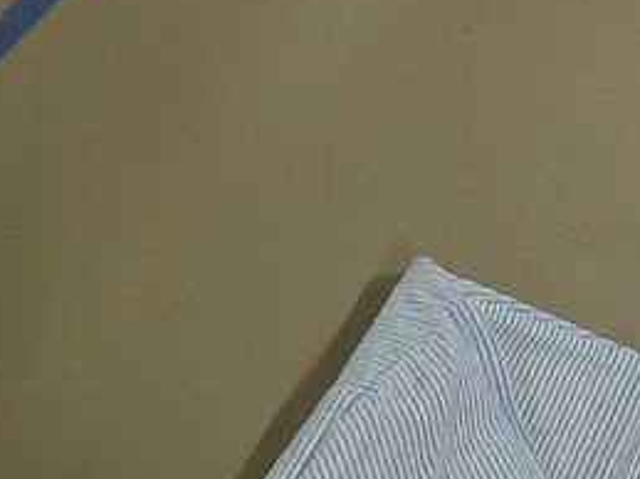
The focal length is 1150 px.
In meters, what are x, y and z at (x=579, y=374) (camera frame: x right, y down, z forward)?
(0.091, 0.048, 0.407)

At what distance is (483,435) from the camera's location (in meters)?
0.378

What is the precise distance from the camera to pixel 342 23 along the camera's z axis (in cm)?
42.7

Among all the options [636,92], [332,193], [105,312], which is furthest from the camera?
[636,92]

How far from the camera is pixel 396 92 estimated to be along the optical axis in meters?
0.424

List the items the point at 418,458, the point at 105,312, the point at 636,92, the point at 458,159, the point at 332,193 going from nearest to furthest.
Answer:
the point at 105,312, the point at 418,458, the point at 332,193, the point at 458,159, the point at 636,92

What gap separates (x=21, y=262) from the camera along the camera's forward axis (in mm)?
338

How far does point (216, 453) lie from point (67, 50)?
0.456 ft

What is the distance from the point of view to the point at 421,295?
0.391 meters

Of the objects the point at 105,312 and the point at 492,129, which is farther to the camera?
the point at 492,129

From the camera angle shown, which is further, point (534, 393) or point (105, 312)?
point (534, 393)

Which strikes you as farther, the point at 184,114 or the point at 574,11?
the point at 574,11

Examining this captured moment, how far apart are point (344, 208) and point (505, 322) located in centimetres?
6.9

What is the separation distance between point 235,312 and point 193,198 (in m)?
0.040

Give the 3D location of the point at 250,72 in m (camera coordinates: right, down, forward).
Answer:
(-0.024, -0.057, 0.401)

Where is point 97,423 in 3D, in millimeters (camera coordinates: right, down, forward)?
(-64, 53, 326)

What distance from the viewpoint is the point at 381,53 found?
42.9 centimetres

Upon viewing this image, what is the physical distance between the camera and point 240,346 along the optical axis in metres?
0.356

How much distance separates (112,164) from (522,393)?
6.21 inches

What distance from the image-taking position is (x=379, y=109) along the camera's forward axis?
0.417 metres

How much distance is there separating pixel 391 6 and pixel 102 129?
130 mm

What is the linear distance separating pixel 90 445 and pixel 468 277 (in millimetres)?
149

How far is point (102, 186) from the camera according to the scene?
14.14 inches
